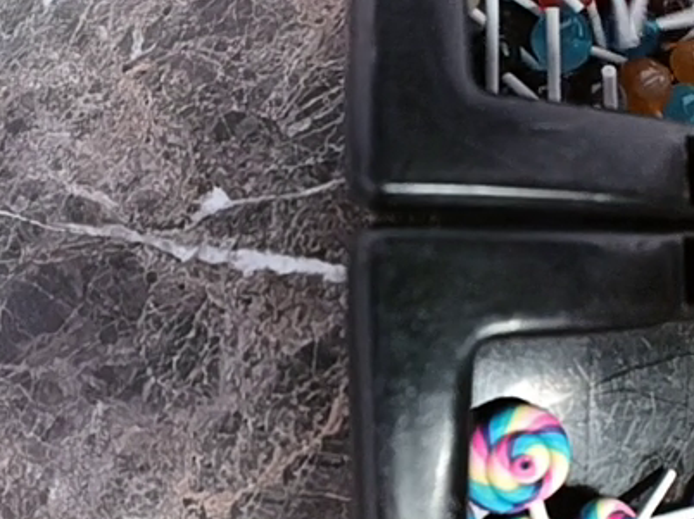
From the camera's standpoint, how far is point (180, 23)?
16.2 centimetres

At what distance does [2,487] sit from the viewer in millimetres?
164

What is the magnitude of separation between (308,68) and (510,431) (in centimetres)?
10.8

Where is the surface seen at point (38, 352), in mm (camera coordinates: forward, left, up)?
(163, 95, -27)

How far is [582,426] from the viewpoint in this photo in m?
0.130

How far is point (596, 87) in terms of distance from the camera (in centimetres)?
12.6

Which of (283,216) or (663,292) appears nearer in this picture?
(663,292)

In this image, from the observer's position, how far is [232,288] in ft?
0.520

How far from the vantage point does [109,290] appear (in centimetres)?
16.2

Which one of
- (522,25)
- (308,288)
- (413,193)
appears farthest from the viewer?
(308,288)

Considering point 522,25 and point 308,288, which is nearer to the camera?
point 522,25

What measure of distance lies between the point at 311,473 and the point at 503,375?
6.2 centimetres

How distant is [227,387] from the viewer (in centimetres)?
15.8

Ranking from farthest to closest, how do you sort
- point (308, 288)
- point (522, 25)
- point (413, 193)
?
point (308, 288)
point (522, 25)
point (413, 193)

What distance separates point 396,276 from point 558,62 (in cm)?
9.8

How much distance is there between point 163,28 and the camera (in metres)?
0.162

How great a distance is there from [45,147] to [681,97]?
0.582 ft

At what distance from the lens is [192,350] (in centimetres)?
15.9

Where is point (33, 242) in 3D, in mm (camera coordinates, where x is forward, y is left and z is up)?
(164, 96, 6)

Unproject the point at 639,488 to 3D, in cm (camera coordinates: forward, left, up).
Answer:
(13.1, -7.5, -5.9)

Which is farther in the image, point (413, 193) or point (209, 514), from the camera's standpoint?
point (209, 514)

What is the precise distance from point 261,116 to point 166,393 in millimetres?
81

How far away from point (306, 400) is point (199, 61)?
100 millimetres
